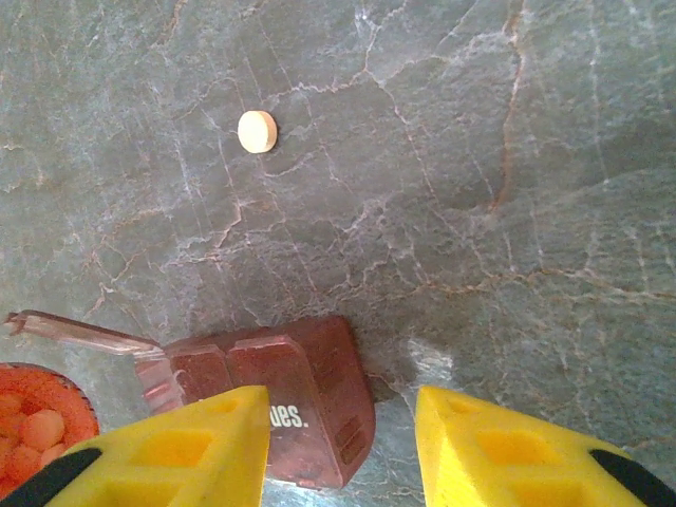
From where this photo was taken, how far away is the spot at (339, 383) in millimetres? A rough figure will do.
102
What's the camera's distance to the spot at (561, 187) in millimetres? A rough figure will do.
78
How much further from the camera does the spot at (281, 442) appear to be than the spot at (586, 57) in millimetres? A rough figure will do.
33
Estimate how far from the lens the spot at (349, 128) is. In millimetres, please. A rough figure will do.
101
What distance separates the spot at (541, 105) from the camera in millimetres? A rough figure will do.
77
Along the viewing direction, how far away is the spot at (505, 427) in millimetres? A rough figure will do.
71
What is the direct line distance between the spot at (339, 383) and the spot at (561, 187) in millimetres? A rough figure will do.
66
